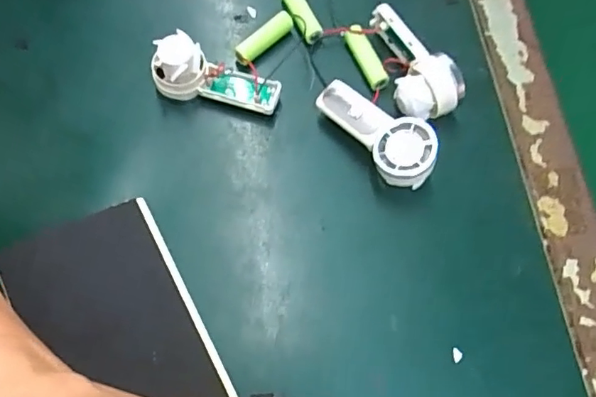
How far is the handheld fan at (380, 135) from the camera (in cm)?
37.4
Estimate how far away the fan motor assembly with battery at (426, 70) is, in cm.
38.6
